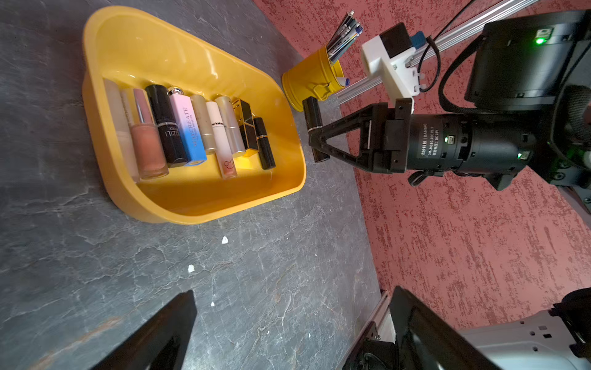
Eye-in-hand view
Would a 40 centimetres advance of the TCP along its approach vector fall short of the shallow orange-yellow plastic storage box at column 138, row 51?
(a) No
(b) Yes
a
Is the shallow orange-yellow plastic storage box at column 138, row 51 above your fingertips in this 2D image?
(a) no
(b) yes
b
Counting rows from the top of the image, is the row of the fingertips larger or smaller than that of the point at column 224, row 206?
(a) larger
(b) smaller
a
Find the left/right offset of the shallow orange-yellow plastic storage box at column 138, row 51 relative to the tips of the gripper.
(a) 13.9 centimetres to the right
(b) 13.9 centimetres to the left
b
